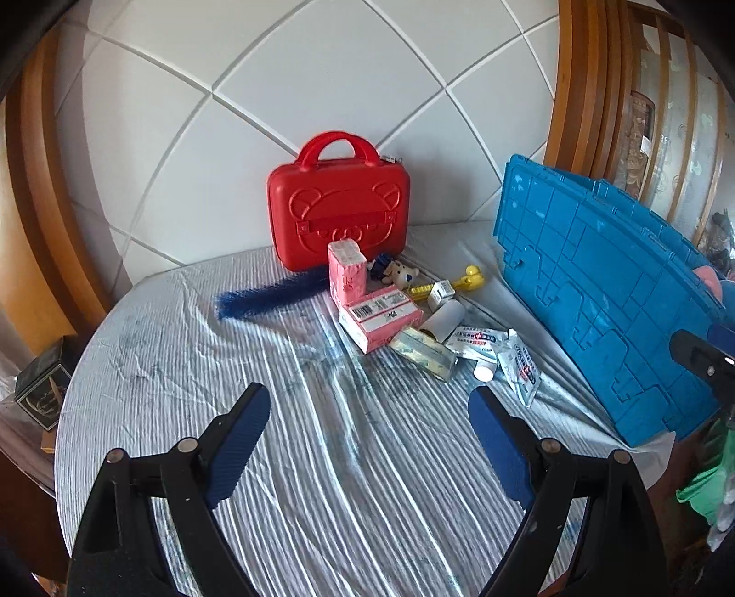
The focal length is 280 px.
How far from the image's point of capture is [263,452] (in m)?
0.32

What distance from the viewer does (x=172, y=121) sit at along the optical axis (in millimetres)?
407

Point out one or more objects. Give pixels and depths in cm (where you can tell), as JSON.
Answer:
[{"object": "small spotted plush dog", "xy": [402, 274], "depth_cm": 56.6}, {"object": "white tube", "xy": [448, 319], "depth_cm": 47.3}, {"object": "table", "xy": [322, 482], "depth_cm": 29.4}, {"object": "blue bristle brush", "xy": [271, 294], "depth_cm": 52.1}, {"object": "red case", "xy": [340, 211], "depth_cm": 52.1}, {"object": "flat clear-wrapped packet", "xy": [423, 354]}]

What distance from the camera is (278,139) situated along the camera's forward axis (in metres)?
0.54

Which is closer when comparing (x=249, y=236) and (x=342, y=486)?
(x=342, y=486)

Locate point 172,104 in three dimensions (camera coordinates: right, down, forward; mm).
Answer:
(-426, -447, 380)

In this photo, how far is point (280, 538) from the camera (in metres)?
0.23

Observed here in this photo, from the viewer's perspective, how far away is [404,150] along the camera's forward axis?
65.9cm

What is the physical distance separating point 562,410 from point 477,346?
7.60 inches

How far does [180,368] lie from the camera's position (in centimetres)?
40.0

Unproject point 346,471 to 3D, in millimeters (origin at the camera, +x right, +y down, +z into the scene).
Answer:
(-25, 200, 308)

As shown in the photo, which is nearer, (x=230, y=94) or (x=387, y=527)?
(x=387, y=527)

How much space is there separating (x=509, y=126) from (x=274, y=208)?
72.3 cm

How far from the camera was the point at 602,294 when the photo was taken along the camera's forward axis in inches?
13.06

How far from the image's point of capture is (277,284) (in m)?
0.54

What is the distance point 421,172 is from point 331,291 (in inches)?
17.81

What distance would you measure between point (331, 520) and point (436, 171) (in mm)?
821

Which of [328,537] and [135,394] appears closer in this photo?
[328,537]
